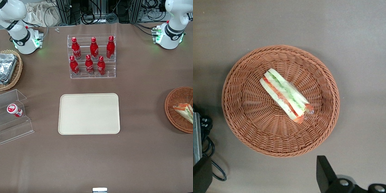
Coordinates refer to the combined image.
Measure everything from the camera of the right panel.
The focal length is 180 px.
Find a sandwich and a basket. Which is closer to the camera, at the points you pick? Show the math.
Sandwich: pixel (286, 95), depth: about 38.3 cm
Basket: pixel (240, 123), depth: about 48.3 cm
Comparison: 38.3 < 48.3
Answer: sandwich
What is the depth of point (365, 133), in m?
0.509
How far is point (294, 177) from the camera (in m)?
0.570
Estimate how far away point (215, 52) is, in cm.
46.6
